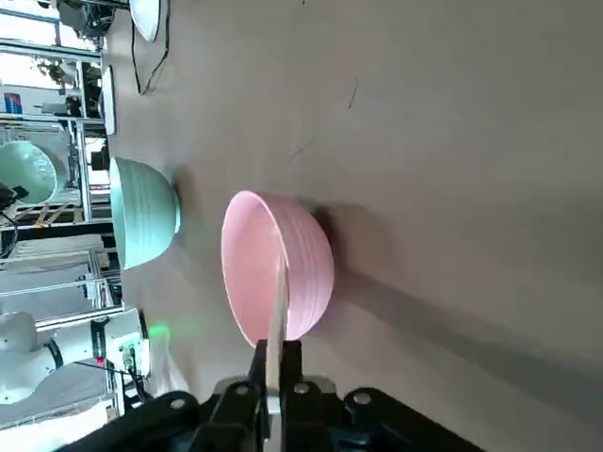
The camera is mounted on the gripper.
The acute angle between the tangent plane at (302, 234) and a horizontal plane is 73 deg.
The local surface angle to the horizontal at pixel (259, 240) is 59 deg.
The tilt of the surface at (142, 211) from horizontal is 71 deg.
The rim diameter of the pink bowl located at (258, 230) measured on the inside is 4.5 in.
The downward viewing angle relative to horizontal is 32 deg.
